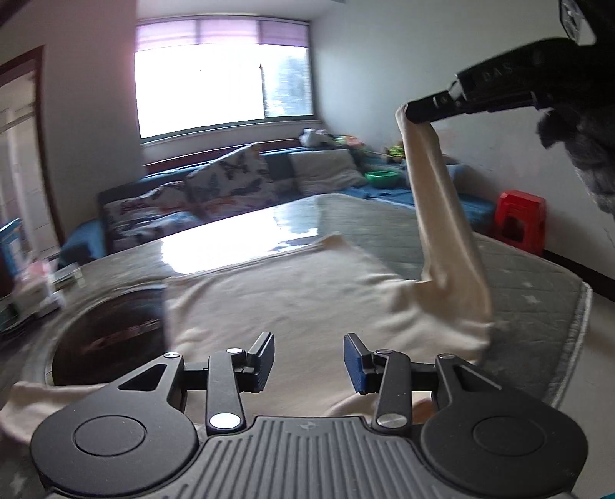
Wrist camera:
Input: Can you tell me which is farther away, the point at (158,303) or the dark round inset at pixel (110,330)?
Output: The point at (158,303) sits farther back.
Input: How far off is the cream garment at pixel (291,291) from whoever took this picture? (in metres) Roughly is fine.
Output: Approximately 0.34 metres.
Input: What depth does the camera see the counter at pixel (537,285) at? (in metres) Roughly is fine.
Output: It's about 0.30 metres away.
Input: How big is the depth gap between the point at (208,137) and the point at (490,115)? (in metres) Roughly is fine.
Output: 0.95 metres behind.
